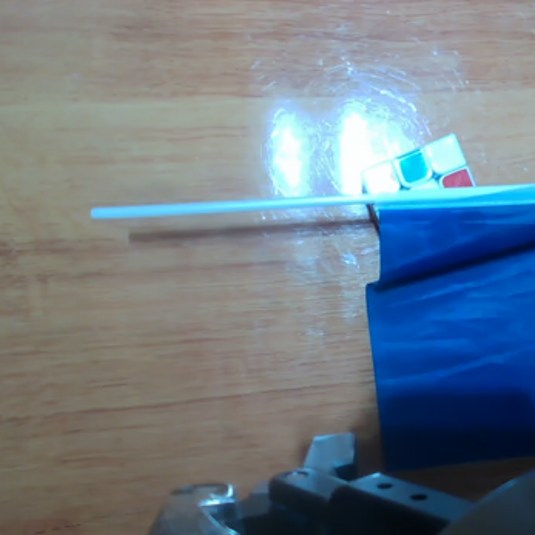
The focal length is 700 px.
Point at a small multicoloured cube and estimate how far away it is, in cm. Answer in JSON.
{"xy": [430, 167], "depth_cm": 36.9}
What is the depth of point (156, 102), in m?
0.424
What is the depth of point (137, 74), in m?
0.424
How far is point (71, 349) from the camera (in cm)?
42.8
